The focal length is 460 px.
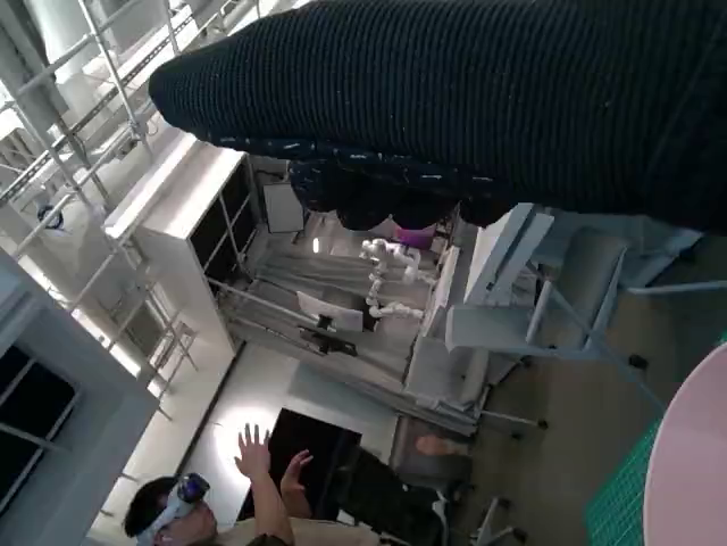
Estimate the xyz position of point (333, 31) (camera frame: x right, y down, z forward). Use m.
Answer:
(-0.005, -0.043, 0.081)

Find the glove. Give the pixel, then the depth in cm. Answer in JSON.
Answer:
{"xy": [476, 101], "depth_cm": 7.4}

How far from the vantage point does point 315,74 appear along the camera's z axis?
0.08 metres

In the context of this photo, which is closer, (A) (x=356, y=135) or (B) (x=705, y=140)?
(B) (x=705, y=140)

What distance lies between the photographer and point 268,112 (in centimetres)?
8.8

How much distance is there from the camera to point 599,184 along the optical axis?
2.83 inches

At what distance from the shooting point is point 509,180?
0.257 ft

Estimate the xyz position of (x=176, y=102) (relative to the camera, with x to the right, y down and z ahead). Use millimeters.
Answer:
(-39, -36, 96)

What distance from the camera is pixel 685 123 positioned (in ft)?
0.20

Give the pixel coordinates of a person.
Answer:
[195, 526]

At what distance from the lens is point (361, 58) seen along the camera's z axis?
0.08 meters

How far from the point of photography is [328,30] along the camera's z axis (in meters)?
0.08

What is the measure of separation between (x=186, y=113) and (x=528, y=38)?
2.66 inches

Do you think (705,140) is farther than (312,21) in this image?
No

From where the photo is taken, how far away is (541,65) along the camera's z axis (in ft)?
0.23

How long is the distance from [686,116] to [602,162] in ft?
0.04

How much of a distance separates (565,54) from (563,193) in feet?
0.07
